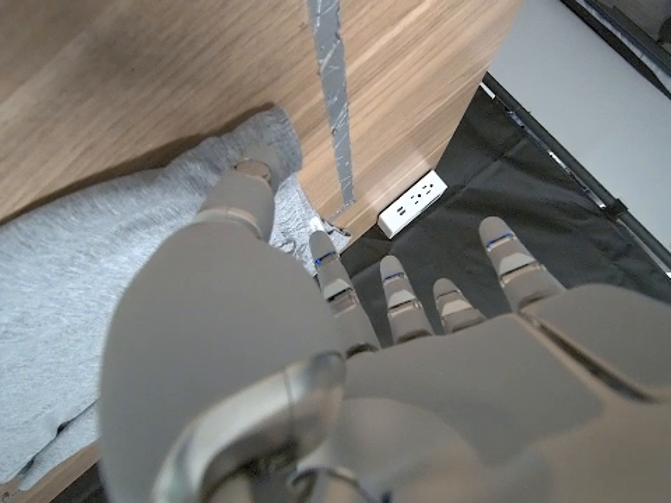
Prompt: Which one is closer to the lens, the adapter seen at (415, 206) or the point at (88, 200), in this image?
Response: the point at (88, 200)

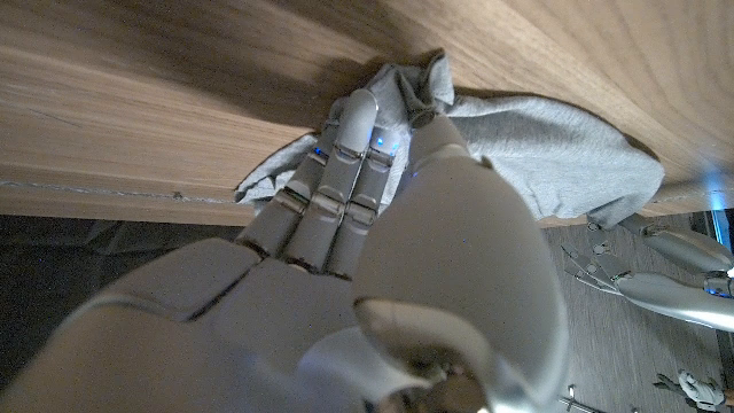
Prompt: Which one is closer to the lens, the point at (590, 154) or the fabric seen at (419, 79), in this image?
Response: the fabric seen at (419, 79)

